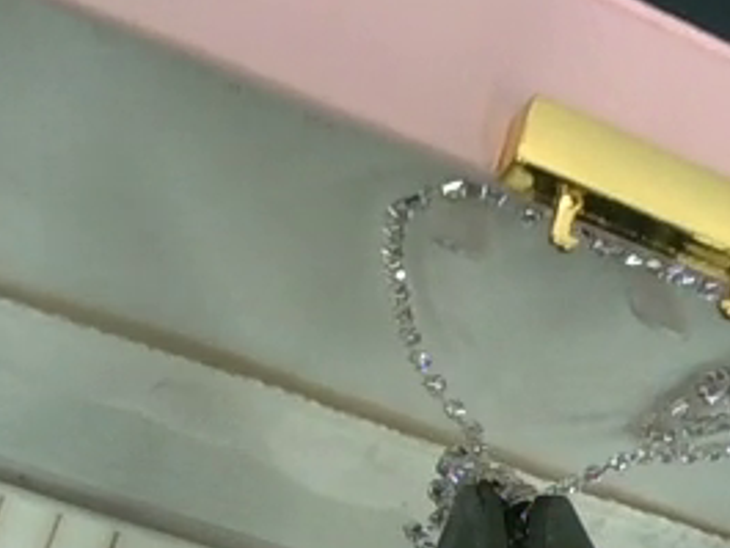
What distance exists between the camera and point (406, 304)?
0.170 m

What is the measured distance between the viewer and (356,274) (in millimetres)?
166

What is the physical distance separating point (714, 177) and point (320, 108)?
0.123ft

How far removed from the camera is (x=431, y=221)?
146 millimetres

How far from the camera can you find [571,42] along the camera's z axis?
108 mm

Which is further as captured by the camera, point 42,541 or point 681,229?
point 42,541

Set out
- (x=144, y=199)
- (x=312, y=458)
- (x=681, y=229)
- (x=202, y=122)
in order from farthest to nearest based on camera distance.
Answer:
(x=312, y=458) > (x=144, y=199) > (x=202, y=122) > (x=681, y=229)

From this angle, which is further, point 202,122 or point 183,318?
point 183,318

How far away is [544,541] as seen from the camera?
11.7 centimetres

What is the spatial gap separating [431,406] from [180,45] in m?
0.115

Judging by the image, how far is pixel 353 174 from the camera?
141 mm

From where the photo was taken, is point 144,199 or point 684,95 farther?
point 144,199

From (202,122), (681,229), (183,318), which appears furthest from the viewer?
(183,318)

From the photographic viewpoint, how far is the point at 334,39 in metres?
0.102

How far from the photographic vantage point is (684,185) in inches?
3.94

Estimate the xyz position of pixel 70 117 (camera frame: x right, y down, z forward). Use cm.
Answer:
(-3.8, -2.0, 15.1)

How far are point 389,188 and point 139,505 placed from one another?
147mm

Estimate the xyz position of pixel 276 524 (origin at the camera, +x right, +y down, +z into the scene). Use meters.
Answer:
(-0.020, 0.059, 0.254)

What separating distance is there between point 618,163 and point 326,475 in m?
0.160

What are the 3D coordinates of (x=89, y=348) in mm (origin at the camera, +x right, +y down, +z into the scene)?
(-53, 15, 221)

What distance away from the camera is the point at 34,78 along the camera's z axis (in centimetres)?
14.6

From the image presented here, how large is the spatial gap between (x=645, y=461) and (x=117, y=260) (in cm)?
10.0
